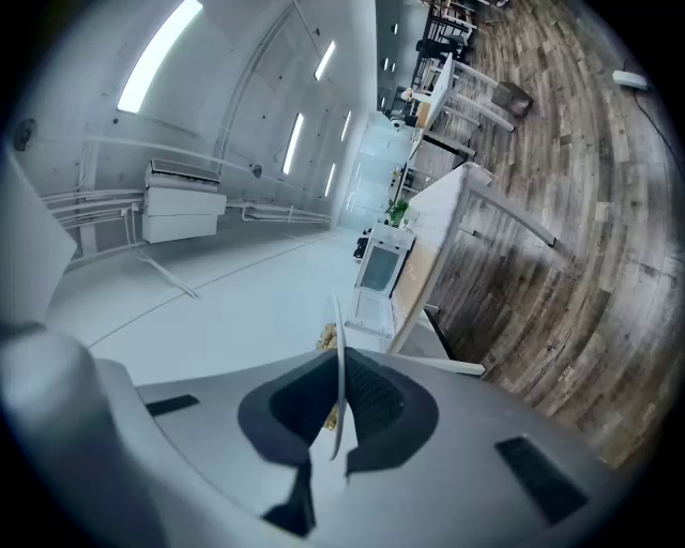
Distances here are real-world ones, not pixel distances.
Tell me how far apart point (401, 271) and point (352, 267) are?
1.643 m

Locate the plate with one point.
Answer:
[339,354]

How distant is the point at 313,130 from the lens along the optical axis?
4.072m

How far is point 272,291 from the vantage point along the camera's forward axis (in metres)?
1.286

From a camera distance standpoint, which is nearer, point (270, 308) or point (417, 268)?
point (417, 268)

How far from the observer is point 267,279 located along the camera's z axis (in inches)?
56.76

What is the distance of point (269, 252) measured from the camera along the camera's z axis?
7.140 ft

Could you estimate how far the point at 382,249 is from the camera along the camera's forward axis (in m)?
0.946

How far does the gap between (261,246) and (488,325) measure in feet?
9.060

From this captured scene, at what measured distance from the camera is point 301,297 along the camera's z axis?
134.6 centimetres

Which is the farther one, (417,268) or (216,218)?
(216,218)

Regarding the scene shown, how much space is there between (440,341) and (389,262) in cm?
92.6

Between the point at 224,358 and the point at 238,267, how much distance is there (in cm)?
111.6

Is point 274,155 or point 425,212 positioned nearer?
point 425,212

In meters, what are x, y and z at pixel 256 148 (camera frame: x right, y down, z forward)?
(-1.690, -2.431, 2.500)

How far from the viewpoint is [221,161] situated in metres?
1.426

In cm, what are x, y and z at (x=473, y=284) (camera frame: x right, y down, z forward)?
(112.7, 10.7, 116.4)

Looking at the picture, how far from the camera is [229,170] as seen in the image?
218.4cm
